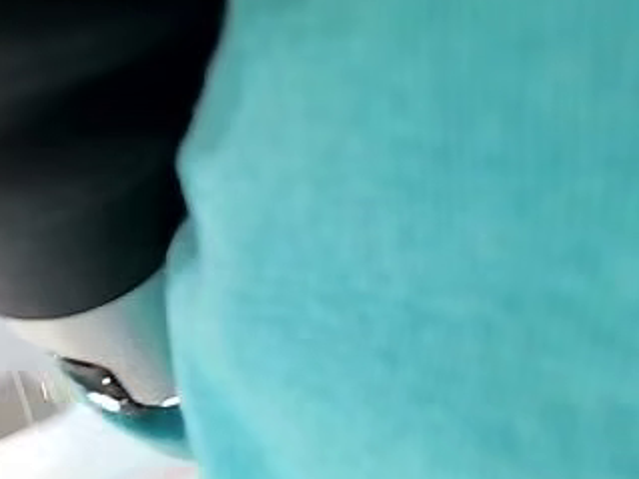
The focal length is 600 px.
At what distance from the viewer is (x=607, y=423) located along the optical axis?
0.058m

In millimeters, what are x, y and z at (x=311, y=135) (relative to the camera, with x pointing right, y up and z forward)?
(-1, 12, 68)

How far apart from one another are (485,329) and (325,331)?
2.0 centimetres

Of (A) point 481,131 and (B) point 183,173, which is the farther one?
(B) point 183,173

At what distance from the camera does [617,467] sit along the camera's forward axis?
58mm

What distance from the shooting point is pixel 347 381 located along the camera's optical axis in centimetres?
7.3

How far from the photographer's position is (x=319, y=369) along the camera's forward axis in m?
0.075

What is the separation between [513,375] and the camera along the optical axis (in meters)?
0.063

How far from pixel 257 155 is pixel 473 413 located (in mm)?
39

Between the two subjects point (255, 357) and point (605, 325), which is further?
point (255, 357)

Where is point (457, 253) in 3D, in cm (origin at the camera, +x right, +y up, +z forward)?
(1.5, -0.2, 6.3)

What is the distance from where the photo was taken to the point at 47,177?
7.8 cm

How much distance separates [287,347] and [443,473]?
0.024 meters

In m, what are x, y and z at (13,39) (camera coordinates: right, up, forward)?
(-0.032, 0.021, 0.066)

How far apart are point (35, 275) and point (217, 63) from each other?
0.043 metres

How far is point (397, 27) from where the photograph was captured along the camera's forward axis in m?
0.060

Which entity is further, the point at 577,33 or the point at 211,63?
the point at 211,63

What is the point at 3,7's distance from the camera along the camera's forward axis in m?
0.064

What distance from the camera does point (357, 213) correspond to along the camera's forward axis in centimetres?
6.8

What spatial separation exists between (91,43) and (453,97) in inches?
1.59
